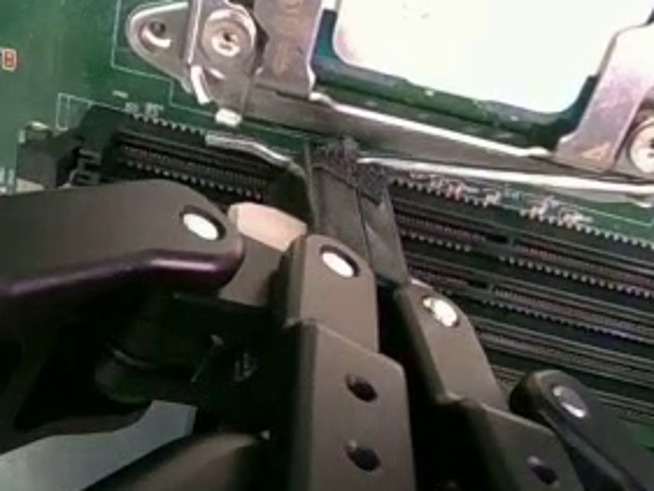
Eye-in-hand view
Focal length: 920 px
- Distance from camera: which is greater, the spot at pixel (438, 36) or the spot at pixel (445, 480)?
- The spot at pixel (438, 36)
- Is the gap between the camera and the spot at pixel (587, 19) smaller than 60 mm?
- No
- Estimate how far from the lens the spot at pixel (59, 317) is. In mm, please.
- 96 mm
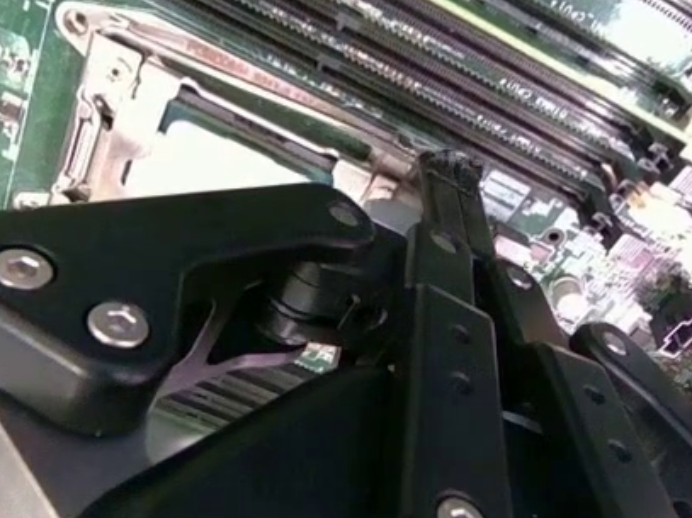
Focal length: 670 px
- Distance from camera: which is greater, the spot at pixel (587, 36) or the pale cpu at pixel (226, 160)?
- The pale cpu at pixel (226, 160)
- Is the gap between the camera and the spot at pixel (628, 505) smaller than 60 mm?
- No
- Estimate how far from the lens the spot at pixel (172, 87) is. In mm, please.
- 154 mm
